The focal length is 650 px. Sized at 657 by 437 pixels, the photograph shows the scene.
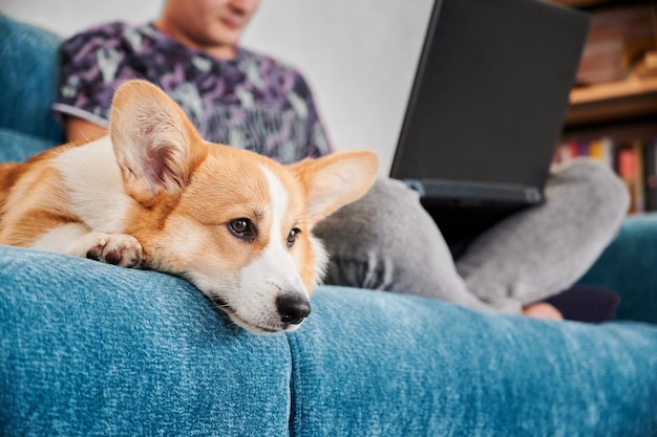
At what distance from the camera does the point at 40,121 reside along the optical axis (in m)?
1.45

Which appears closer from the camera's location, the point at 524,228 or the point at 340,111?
the point at 524,228

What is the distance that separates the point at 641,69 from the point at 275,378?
8.84ft

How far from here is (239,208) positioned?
784 mm

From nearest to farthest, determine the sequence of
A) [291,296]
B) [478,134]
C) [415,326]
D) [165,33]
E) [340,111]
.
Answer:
1. [291,296]
2. [415,326]
3. [478,134]
4. [165,33]
5. [340,111]

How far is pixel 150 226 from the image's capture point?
745 millimetres

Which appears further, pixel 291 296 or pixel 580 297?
pixel 580 297

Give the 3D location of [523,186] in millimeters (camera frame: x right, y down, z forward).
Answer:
(395, -66, 1312)

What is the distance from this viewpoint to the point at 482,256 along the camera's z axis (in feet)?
4.37

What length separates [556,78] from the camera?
1.31m

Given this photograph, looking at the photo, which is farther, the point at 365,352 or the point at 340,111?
the point at 340,111

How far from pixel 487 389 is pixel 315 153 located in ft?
3.46

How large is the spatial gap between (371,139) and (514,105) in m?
1.41

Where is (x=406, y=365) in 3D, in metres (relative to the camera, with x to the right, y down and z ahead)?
(0.09, 0.18, 0.78)

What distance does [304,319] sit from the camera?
70 cm

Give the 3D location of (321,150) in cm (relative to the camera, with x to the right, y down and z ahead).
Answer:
(-2, -19, 184)

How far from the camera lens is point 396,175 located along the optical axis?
3.69 feet

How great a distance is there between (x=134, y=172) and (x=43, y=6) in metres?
1.25

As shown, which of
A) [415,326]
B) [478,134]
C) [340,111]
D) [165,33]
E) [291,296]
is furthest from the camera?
[340,111]

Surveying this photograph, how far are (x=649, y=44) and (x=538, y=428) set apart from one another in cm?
250

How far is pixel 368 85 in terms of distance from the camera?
265 centimetres

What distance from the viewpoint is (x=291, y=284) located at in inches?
28.0

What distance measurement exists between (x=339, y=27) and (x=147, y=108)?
192 centimetres
